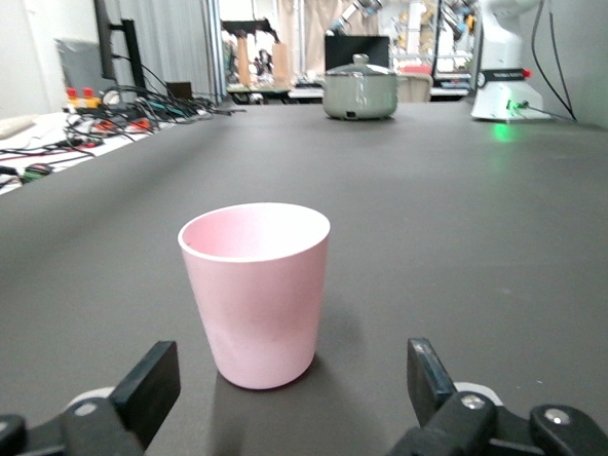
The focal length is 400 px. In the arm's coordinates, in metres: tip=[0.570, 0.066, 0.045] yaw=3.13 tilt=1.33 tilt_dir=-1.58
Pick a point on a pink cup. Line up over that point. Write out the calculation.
Pink cup: at (272, 305)
Where the gripper would land: (300, 440)
Error right in the picture ≈ -0.010 m
Error up in the picture ≈ 0.023 m
Picture right, in the arm's axes = (cos(yaw), sin(yaw)) = (cos(3.13), sin(3.13)) = (-1.000, 0.012)
Picture up, in the arm's axes = (-sin(yaw), cos(yaw)) = (-0.012, -1.000)
Move = error right · picture right + error up · picture up = -0.010 · (-1.000, 0.012) + 0.023 · (-0.012, -1.000) = (0.010, -0.023) m
New position = tip + move = (0.570, 0.066) + (0.010, -0.023) = (0.580, 0.043) m
Distance to move = √(0.010² + (-0.023)²) = 0.025 m
Already lined up (within 0.02 m)? 0.025 ≥ 0.02, so no
